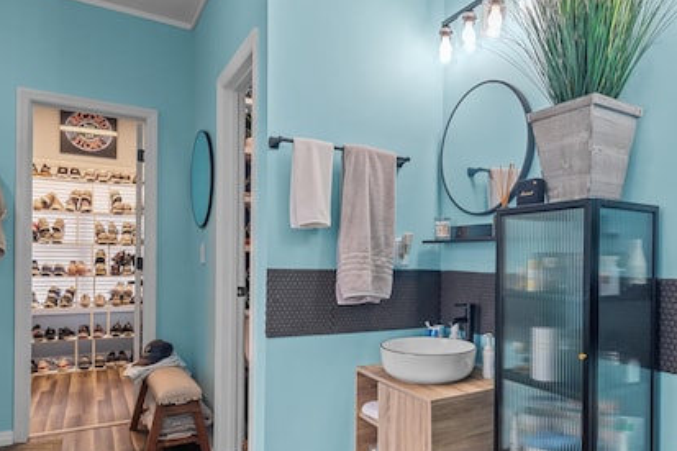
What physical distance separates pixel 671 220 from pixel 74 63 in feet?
12.1

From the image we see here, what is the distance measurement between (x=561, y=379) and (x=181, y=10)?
3541 mm

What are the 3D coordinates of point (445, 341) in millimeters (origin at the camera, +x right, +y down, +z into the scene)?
(503, 544, 2188)

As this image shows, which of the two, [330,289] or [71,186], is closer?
[330,289]

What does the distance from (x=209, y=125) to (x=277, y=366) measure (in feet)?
5.91

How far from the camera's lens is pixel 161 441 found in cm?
277

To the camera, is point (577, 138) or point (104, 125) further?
point (104, 125)

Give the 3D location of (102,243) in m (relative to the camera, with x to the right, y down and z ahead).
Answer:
(-2.46, 0.21, 5.56)

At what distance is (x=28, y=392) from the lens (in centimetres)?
332

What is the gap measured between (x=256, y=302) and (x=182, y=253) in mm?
1816

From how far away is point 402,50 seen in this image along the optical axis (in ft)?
8.13

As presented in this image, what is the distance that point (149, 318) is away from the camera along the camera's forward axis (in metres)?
3.73

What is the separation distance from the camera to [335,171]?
2302 millimetres

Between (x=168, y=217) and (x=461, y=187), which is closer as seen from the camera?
(x=461, y=187)

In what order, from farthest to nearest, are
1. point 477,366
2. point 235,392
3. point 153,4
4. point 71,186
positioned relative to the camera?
1. point 71,186
2. point 153,4
3. point 235,392
4. point 477,366

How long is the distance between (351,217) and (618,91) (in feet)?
3.81

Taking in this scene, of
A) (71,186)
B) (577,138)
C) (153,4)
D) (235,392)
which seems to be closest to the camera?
(577,138)

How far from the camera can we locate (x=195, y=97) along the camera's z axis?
3.81 m

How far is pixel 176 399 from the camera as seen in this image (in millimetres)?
2735

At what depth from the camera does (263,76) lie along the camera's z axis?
7.40ft

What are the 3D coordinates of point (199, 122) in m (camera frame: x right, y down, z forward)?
(-0.95, -0.72, 3.65)

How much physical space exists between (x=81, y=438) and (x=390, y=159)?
270 cm

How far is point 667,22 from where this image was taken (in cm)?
148
